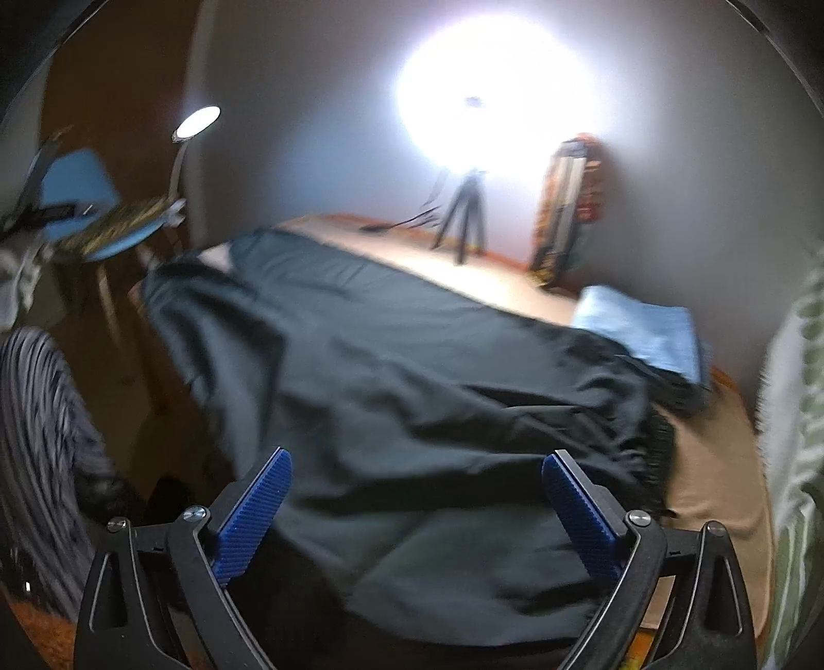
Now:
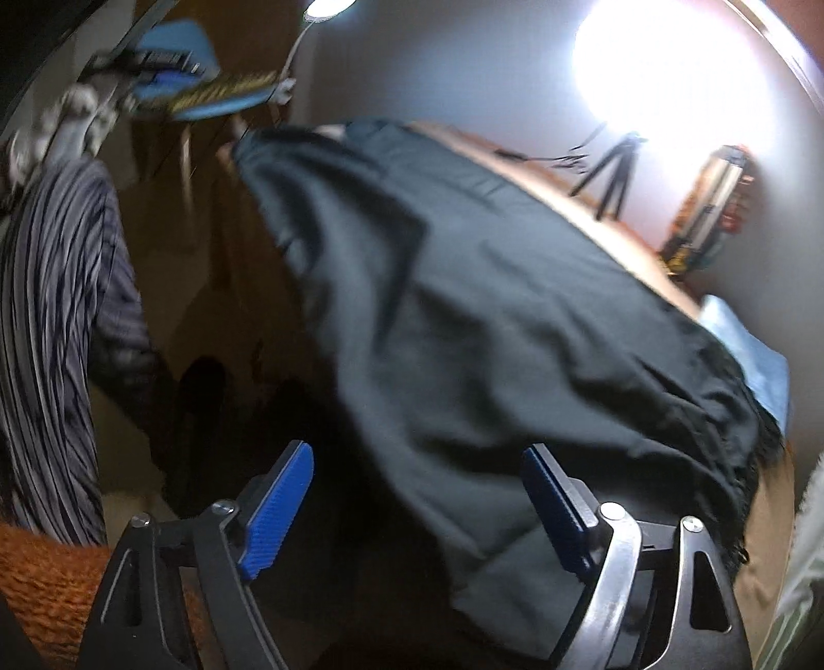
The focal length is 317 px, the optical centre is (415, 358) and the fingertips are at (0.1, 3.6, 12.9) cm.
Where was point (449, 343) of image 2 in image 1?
[307, 430]
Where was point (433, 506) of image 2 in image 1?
[314, 543]
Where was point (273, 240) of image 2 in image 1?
[182, 379]
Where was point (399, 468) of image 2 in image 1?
[286, 522]
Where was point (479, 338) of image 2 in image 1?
[327, 419]
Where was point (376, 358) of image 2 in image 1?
[261, 454]
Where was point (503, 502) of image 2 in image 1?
[365, 530]
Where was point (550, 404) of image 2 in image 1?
[389, 452]
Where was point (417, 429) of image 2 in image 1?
[293, 494]
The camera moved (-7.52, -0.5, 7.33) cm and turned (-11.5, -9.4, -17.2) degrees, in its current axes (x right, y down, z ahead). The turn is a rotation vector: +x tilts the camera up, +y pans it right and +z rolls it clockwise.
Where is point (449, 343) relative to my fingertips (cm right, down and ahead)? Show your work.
Same point in image 1: (307, 430)
Lens distortion: too large to triangulate
Depth by eye: about 19.3 cm
Right of the camera = (x - centre x) * depth / focal length = (449 - 415) * 19.3 / 317 = 2.1 cm
Down from the camera = (y - centre y) * depth / focal length = (343 - 358) * 19.3 / 317 = -0.9 cm
Offset = (right, down, depth) - fingertips = (2.1, -0.9, 19.3) - (0.1, 3.6, 12.9) = (2.0, -4.5, 6.4) cm
Between the fingers? no
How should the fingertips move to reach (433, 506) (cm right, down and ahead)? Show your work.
Same point in image 1: (314, 543)
Lens distortion: too large to triangulate
Depth by eye: about 14.0 cm
Right of the camera: about 0.9 cm
Down from the camera: about 7.1 cm
Offset = (right, down, depth) - fingertips = (0.9, 7.1, 14.0) - (0.1, 3.6, 12.9) = (0.8, 3.5, 1.1) cm
Between the fingers? no
